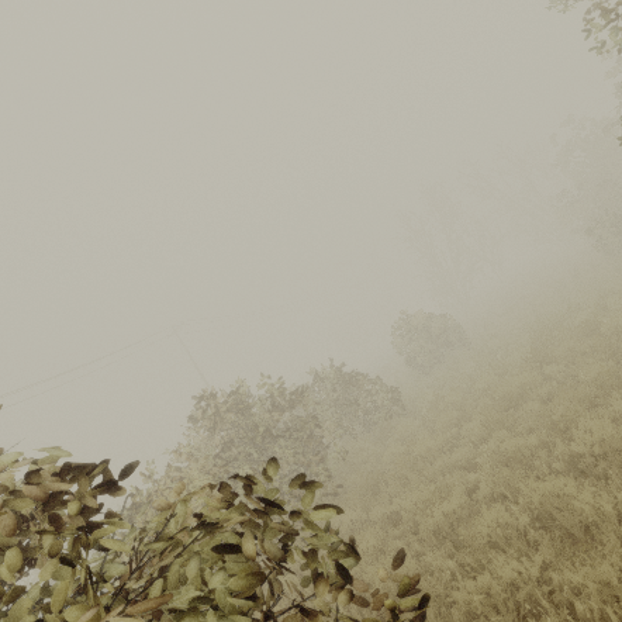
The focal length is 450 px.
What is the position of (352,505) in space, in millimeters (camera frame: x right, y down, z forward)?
(811, 3572, 8299)

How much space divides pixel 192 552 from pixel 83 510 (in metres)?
0.60

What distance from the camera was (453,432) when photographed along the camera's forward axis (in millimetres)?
9251

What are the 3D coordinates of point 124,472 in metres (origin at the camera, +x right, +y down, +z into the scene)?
(-0.99, 0.87, 2.54)

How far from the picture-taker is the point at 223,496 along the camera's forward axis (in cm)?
277

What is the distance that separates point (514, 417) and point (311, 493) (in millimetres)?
6399

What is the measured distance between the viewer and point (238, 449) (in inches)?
412

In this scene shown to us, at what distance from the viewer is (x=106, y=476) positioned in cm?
247

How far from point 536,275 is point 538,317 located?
16252mm

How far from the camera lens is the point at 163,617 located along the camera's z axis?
3.29 metres

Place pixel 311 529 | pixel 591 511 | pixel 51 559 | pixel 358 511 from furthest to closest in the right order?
pixel 358 511
pixel 591 511
pixel 311 529
pixel 51 559

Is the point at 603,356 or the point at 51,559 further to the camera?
the point at 603,356

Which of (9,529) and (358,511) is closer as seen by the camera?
(9,529)

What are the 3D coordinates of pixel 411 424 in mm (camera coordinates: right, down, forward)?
(2503, 2750, 10824)

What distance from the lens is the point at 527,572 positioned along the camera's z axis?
157 inches

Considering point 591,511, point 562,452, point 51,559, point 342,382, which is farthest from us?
point 342,382

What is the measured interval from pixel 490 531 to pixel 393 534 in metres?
2.32

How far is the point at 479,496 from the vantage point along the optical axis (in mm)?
6160

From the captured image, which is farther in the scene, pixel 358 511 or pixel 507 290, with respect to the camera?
pixel 507 290

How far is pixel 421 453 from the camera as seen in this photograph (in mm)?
8849

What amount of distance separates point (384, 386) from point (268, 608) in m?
11.6

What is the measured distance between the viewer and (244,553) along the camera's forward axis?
94.8 inches

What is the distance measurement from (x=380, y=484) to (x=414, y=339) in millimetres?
10669
